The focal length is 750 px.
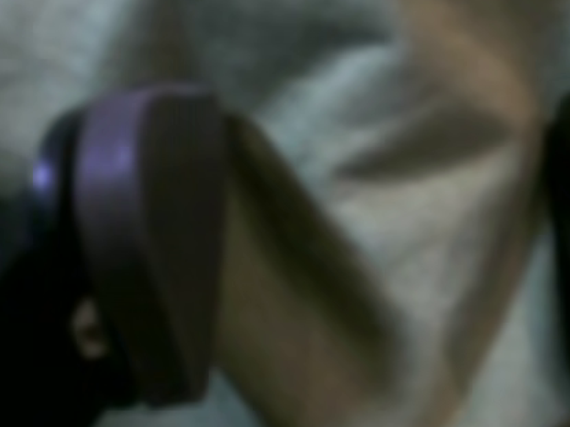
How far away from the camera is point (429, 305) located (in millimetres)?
94

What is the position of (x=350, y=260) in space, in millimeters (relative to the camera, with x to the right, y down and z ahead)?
(9, 6, 97)

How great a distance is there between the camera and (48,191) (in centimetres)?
8.4

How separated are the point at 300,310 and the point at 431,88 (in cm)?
3.4

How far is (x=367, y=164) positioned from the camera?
96 mm

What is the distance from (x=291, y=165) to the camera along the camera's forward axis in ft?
0.327

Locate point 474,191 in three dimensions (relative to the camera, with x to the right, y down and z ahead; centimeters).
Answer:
(2.4, -0.3, 9.4)

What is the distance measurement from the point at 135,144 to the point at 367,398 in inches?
1.70

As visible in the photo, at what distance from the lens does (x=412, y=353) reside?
0.095 m

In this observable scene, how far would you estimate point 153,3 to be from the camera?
10.2 cm

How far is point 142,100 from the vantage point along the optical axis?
8.4 centimetres

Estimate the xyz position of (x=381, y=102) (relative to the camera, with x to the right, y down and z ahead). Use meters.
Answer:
(0.012, -0.014, 0.094)

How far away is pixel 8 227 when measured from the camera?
86mm

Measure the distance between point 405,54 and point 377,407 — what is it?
0.147ft

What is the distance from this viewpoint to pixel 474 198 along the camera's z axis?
0.094 m
